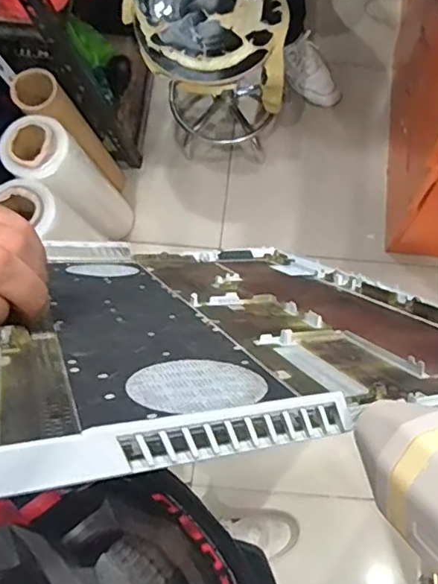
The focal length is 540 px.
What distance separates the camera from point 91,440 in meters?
0.148

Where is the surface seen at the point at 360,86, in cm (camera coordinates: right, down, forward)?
(42.1, -61.0, 152.3)

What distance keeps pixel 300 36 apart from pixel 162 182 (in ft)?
1.870

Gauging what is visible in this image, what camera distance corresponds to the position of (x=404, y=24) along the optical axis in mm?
1504

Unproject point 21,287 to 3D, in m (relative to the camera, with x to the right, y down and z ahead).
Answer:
(-0.085, -0.003, 0.251)

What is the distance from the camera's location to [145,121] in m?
1.592

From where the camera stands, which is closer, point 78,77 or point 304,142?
point 78,77

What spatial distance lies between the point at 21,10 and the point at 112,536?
0.918 metres

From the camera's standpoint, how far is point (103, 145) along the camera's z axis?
4.794ft

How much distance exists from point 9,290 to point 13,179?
93.0cm

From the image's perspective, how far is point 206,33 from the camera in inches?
44.57

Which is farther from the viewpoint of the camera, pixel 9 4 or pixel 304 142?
pixel 304 142

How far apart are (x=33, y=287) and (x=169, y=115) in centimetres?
142.1

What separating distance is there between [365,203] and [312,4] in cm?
73.5

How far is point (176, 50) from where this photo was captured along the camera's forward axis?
1143mm

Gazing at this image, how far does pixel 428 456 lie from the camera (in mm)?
139

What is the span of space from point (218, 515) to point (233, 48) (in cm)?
107.2

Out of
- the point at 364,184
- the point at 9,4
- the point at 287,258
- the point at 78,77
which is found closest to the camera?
the point at 287,258

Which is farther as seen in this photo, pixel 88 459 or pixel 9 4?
pixel 9 4

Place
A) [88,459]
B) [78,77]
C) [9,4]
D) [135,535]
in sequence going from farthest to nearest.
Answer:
[78,77] → [9,4] → [135,535] → [88,459]

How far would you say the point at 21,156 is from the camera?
1.107 m

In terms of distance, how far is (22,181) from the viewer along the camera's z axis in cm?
109.9

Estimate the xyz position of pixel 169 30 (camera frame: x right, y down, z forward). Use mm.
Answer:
(-100, -552, 1135)
